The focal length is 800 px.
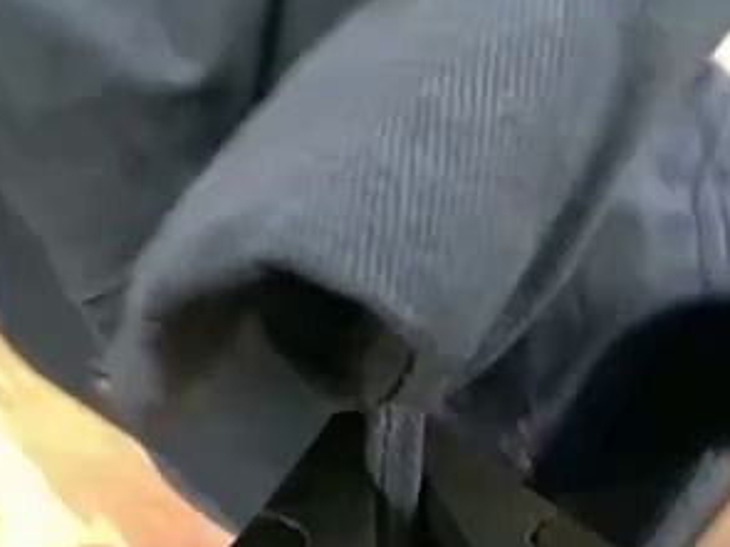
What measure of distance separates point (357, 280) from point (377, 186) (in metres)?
0.011

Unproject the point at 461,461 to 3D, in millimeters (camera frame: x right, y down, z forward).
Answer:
(10, 21, 88)

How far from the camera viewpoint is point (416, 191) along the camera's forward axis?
0.087 meters

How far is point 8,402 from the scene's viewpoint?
382 millimetres

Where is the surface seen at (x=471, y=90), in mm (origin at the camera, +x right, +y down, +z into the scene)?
(12, -20, 92)

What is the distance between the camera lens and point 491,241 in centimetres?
9.1

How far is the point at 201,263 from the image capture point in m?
0.089

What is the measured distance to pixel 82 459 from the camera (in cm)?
35.1

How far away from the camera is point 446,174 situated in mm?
88

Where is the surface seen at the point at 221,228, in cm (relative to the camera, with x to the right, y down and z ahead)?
(-1.6, -0.5, 8.8)

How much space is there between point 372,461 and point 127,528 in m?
0.277

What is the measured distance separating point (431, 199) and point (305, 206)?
0.014 metres

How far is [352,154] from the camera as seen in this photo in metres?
0.088

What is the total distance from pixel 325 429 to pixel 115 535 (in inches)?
10.61

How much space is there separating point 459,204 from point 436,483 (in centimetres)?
3.0

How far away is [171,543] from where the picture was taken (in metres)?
0.318

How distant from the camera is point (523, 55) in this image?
0.095 meters
